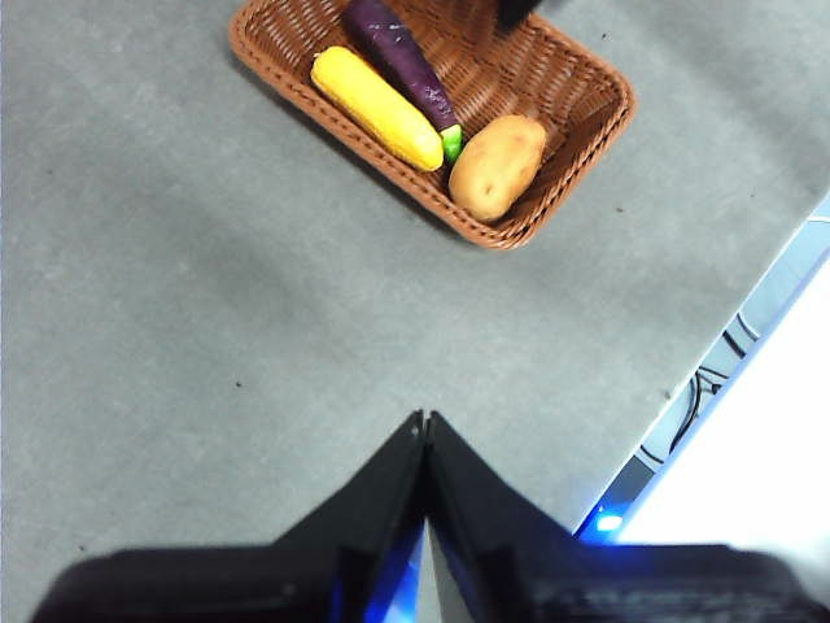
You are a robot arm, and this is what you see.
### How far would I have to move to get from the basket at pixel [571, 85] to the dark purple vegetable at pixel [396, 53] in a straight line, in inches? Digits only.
5.9

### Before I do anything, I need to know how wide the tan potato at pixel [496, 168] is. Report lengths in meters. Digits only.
0.060

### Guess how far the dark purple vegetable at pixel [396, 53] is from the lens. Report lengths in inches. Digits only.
18.8

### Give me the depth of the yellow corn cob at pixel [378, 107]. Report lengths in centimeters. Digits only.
46.0

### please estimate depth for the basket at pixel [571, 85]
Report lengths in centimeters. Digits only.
49.8

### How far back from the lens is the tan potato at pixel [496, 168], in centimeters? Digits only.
45.8

